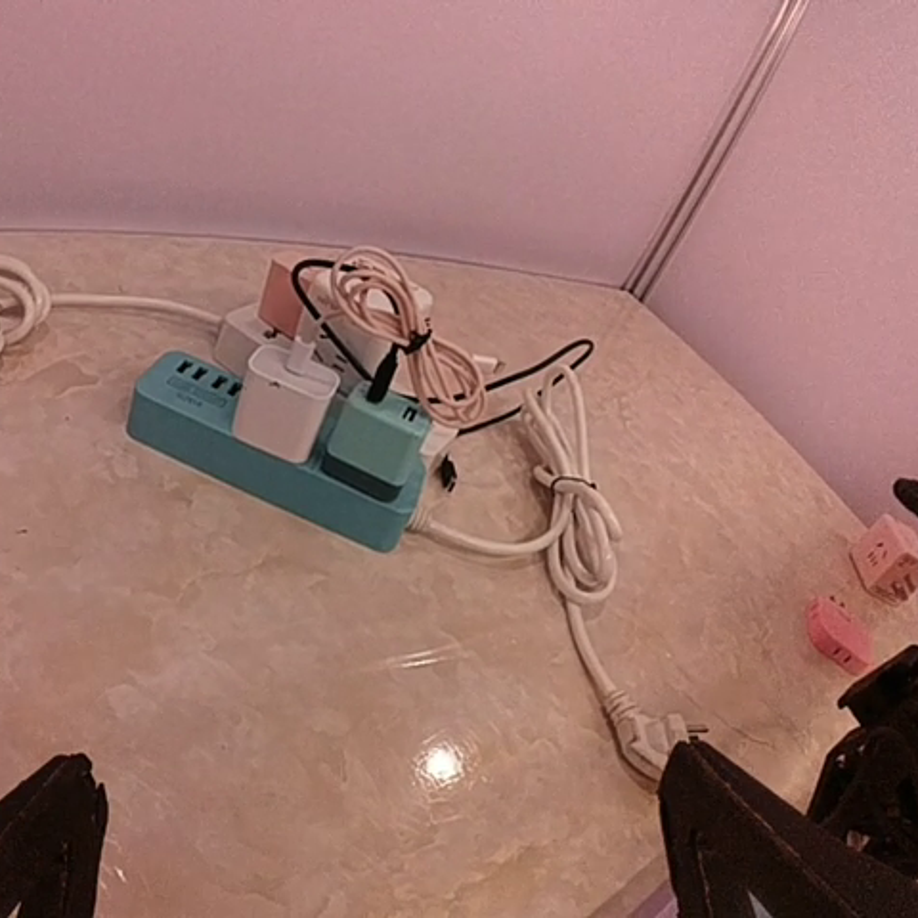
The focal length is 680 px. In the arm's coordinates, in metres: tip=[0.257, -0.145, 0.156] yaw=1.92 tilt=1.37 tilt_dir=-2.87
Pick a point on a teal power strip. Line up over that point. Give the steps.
Teal power strip: at (184, 402)
Where the gripper would land: below the image
Gap right in the image ≈ -0.058 m
Gap up in the image ≈ 0.239 m
Image right, in the arm's axes = (cos(yaw), sin(yaw)) = (cos(1.92), sin(1.92)) = (-0.342, 0.940)
Image up, in the arm's axes = (-sin(yaw), cos(yaw)) = (-0.940, -0.342)
Move = gap right × image right + gap up × image up = -0.058 × (-0.342, 0.940) + 0.239 × (-0.940, -0.342) = (-0.205, -0.136) m
Goal = tip + move = (0.257, -0.145) + (-0.205, -0.136) = (0.052, -0.281) m
Length of the move = √((-0.205)² + (-0.136)²) = 0.246 m
Lined up to begin with (within 0.02 m)? 0.246 ≥ 0.02, so no
